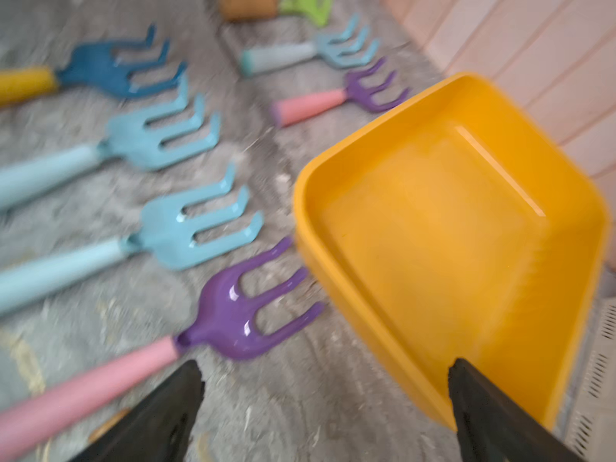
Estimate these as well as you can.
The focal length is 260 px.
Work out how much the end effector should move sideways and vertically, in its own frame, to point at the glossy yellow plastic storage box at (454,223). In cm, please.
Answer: 15.2 cm right / 4.8 cm down
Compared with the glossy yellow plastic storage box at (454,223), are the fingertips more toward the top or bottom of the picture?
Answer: bottom
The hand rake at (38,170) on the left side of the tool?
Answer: yes
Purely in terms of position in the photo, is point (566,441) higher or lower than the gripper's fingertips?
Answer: lower
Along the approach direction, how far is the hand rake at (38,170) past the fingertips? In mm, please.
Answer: about 155 mm
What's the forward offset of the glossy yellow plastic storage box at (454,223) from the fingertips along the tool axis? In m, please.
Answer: about 0.222 m
